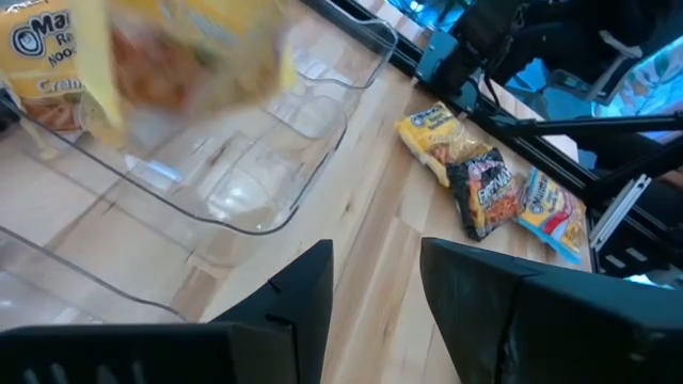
The distance between the lens and point 496,160 is 51.2cm.
Point 299,273 is at a depth of 7.8cm.
Point 299,273 and point 17,53 are 29.0cm apart.
Of point 280,241 and point 17,53, the one farther from the camera is point 280,241.
Of point 522,288 and point 279,222, the one sitting further away is point 279,222.
The depth of point 387,269 is 40.1cm.
